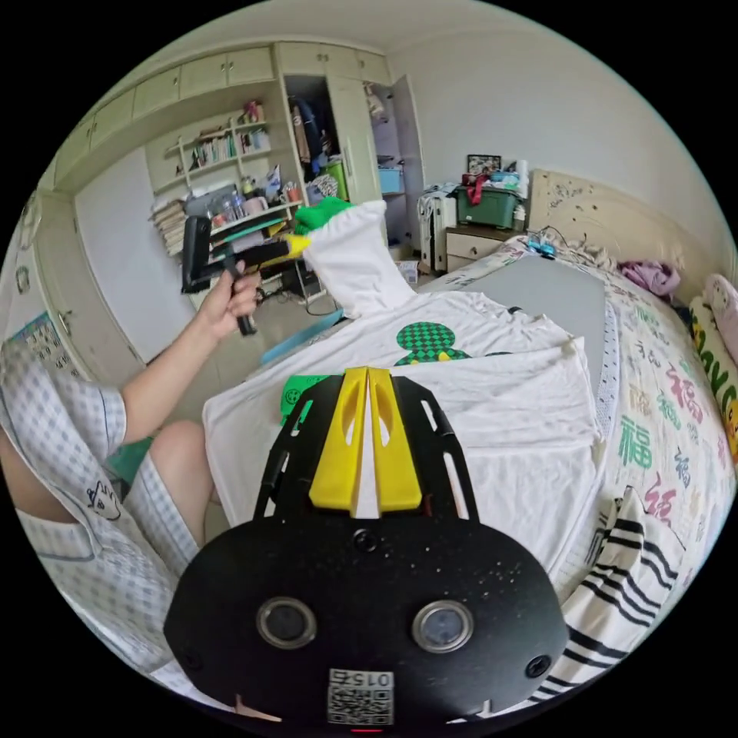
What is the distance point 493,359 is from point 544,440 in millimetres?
165

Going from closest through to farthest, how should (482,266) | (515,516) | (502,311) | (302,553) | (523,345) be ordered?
(302,553) < (515,516) < (523,345) < (502,311) < (482,266)

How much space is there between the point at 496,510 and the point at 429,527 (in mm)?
210

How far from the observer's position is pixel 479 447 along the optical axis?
0.24 metres

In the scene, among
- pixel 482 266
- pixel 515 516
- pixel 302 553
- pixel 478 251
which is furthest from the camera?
pixel 478 251

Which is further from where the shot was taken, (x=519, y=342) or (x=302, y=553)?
(x=519, y=342)

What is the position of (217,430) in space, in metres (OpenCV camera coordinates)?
(-0.272, 0.100, 0.319)

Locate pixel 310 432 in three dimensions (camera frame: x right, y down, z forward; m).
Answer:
(-0.024, 0.022, 0.080)

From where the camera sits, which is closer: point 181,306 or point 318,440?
point 318,440

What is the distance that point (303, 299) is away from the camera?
179.3cm

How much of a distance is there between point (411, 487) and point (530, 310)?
59.1 cm

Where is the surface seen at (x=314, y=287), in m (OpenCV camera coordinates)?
(-0.496, -0.749, 1.779)

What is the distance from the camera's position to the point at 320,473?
0.07 m

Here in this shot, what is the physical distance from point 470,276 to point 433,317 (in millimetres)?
389

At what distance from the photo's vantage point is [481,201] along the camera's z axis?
1.18m

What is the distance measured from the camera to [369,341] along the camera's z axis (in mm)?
439

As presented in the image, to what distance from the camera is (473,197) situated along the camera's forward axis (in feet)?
3.88

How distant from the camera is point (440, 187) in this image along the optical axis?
126.9 centimetres

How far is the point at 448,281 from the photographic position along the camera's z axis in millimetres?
689

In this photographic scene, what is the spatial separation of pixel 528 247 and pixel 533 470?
1330 mm

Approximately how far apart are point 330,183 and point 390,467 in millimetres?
2160

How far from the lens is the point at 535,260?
79.2 cm

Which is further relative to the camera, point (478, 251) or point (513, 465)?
point (478, 251)
